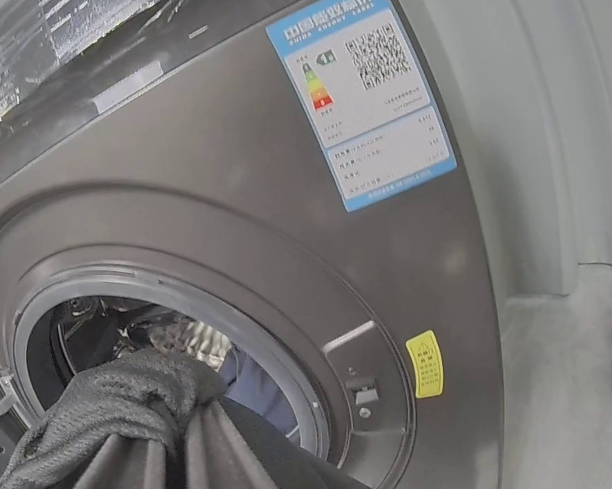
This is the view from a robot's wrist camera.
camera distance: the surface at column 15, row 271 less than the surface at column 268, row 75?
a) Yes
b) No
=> b
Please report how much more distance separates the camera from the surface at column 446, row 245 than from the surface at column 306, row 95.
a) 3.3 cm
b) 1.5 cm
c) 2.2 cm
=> a
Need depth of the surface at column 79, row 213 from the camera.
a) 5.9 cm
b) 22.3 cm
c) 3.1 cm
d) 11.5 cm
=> b
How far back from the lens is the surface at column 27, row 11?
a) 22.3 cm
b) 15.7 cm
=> b
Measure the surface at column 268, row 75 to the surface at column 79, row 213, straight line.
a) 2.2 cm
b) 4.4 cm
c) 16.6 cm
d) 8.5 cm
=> c
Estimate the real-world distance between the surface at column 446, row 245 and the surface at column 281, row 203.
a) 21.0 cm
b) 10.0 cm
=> b
